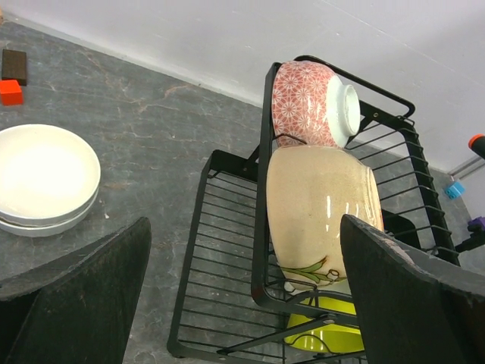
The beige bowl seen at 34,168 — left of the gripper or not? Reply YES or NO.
YES
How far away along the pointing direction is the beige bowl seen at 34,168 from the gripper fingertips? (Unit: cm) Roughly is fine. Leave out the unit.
15
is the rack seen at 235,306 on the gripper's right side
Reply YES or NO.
NO
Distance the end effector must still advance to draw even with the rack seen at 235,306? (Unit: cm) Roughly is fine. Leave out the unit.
7
